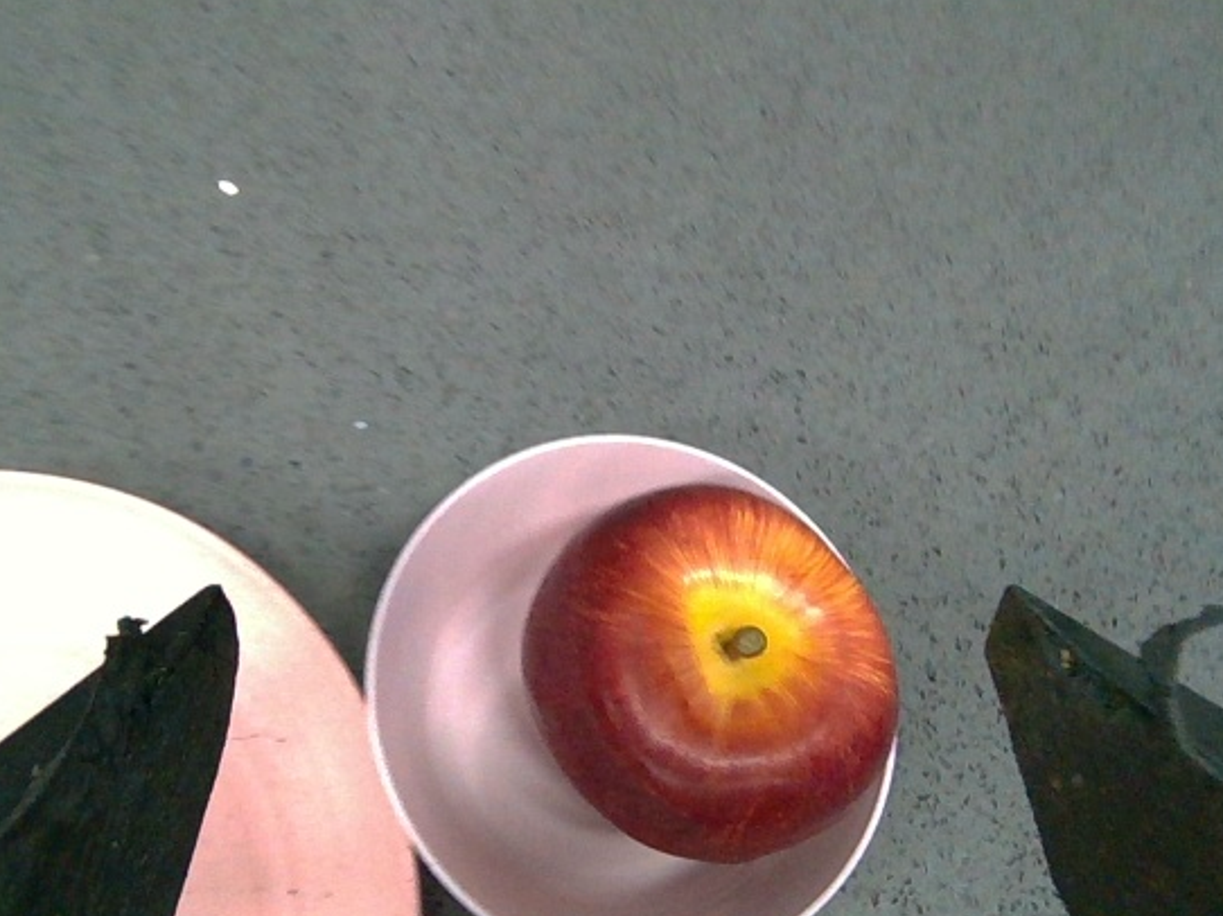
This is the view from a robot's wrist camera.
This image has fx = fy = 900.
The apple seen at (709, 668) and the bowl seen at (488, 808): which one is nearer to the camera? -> The apple
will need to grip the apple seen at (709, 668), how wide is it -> 7.8 centimetres
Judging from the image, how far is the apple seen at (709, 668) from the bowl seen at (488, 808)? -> 7.6 centimetres
